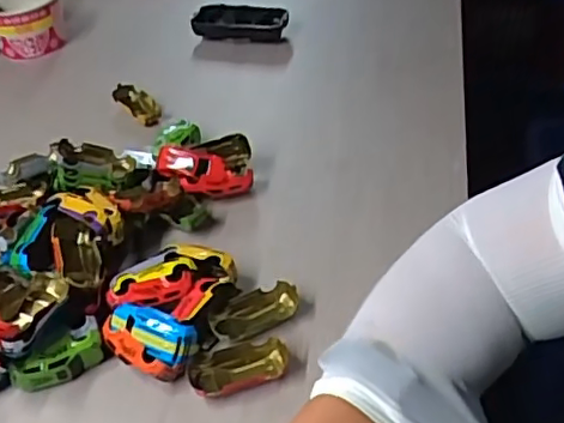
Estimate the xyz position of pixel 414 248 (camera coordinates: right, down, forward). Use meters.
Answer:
(0.079, 0.022, 0.411)

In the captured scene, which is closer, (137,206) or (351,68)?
(137,206)

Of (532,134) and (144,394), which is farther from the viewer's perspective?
(532,134)

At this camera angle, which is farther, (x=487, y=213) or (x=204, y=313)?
(x=204, y=313)

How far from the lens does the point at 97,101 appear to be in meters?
0.703

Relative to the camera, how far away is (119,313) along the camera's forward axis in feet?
1.496

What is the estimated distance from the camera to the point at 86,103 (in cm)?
70.9

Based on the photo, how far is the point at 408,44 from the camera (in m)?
0.791

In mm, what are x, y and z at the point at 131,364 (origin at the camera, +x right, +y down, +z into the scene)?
(-99, 101, 443)

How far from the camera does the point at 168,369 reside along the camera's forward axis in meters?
0.433

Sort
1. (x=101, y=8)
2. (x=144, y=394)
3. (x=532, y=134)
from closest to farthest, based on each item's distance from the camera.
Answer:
(x=144, y=394) → (x=101, y=8) → (x=532, y=134)

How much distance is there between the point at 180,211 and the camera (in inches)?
21.72

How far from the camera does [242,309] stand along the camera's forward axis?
0.477 meters

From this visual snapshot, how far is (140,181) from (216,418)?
22.2cm

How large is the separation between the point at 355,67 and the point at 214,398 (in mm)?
449

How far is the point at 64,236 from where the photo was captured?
0.510 meters

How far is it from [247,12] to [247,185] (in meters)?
0.230

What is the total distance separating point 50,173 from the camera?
1.918 ft

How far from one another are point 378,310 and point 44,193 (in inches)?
13.06

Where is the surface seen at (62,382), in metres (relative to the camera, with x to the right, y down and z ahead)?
(-0.148, 0.116, 0.453)

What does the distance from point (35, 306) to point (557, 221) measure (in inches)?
12.71

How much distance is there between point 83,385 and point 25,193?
0.198 metres

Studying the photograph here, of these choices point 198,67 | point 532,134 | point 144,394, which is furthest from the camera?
point 532,134
